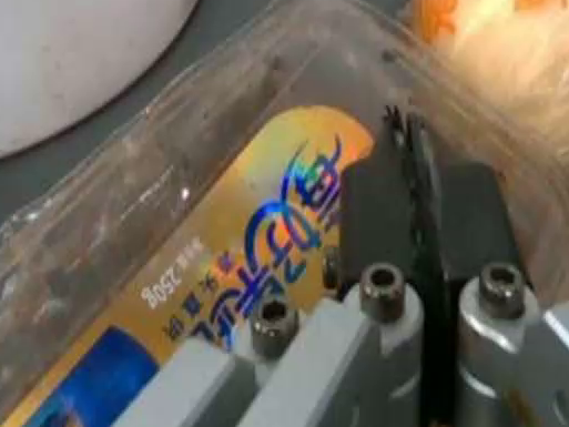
Question: Is it the spot at (x=383, y=21) or the knotted bag at pixel (x=538, y=4) that's closer to the camera?
Answer: The knotted bag at pixel (x=538, y=4)

Question: Measure how far the spot at (x=509, y=282) and the knotted bag at pixel (x=538, y=4) are from each other. (Unit: cm)
Answer: 8.9cm

Question: I want to know how far the spot at (x=335, y=333) is from the camera. (Unit: cm)
Answer: 7.8cm

Question: Estimate the distance from the camera to the spot at (x=405, y=170). (Unit: cm)
Answer: 12.1cm

Question: Tell me the distance from the viewpoint to the spot at (x=50, y=28). (Unit: cm)
Answer: 16.3cm

Question: Find how much deeper the spot at (x=145, y=58) is than the spot at (x=509, y=282) in this image. (Unit: cm)
Answer: 11.2cm

